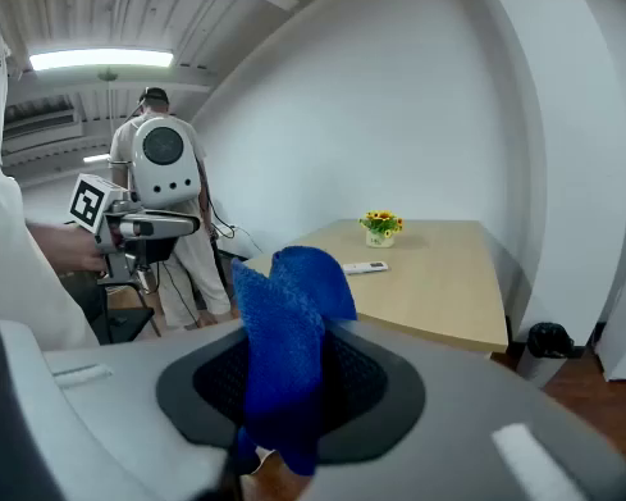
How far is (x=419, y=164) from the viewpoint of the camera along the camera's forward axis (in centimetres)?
105.3

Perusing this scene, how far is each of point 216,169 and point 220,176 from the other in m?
0.14

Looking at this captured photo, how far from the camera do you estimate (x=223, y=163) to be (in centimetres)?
241.3

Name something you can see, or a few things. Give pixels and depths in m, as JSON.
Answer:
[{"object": "cloth", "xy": [280, 317], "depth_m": 0.084}, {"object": "remote", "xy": [364, 268], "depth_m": 0.677}]

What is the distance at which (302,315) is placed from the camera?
87mm

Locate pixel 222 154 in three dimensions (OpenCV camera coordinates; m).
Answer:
(-1.301, -1.352, 2.363)

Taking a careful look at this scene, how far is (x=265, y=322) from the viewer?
83 millimetres

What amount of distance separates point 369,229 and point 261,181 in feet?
5.20

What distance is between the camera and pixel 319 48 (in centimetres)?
103.1

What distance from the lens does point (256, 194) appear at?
216.1 centimetres

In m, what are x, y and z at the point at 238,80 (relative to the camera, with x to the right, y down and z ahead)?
(-0.865, -1.987, 1.649)

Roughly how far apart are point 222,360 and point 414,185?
1343mm

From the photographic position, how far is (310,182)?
1.64 metres

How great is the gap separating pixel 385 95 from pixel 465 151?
607 mm

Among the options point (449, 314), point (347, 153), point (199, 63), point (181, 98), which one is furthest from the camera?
point (181, 98)

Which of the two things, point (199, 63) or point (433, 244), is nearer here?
point (433, 244)

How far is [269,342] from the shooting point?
83mm

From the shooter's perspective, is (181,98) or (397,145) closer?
(397,145)
